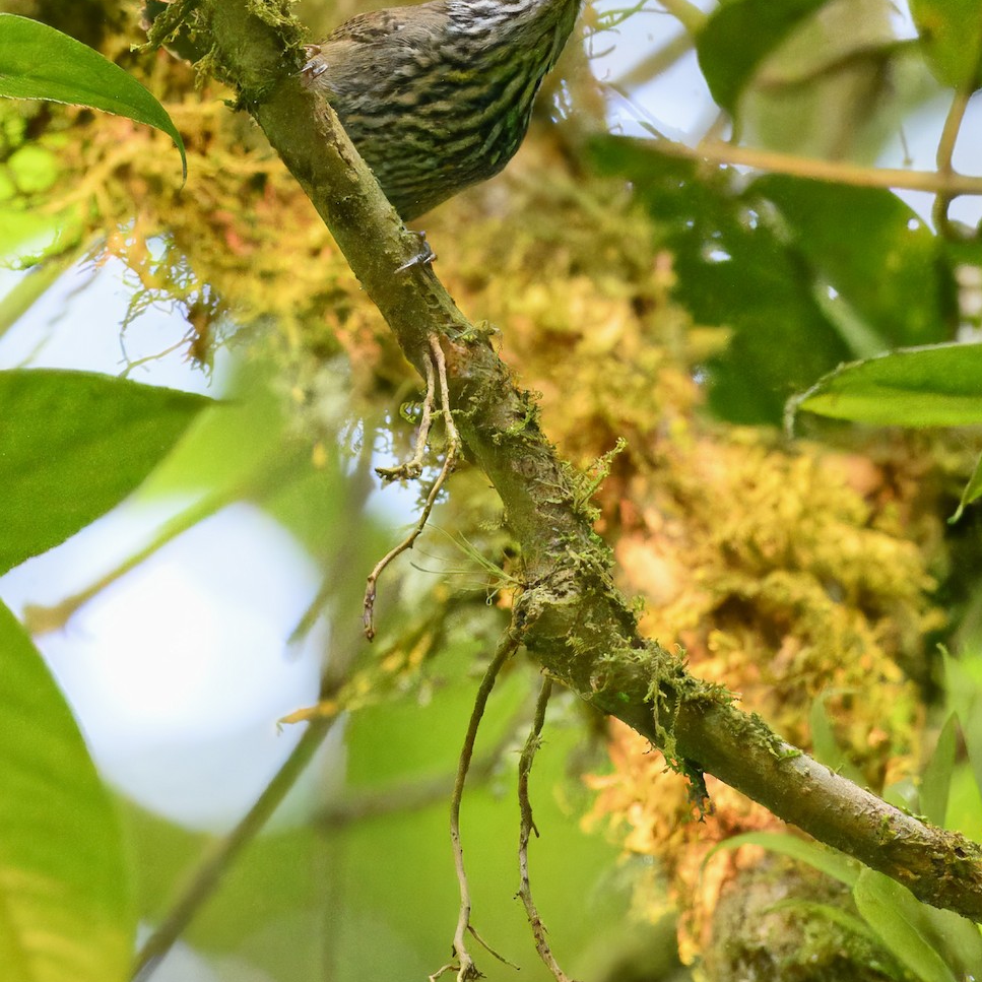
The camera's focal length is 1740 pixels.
| the surface at (322, 332) depth value | 528 mm |
| the dangling root @ (415, 469) depth value | 342 mm |
| the surface at (309, 751) depth value | 546 mm |
| the surface at (346, 316) depth value | 526 mm |
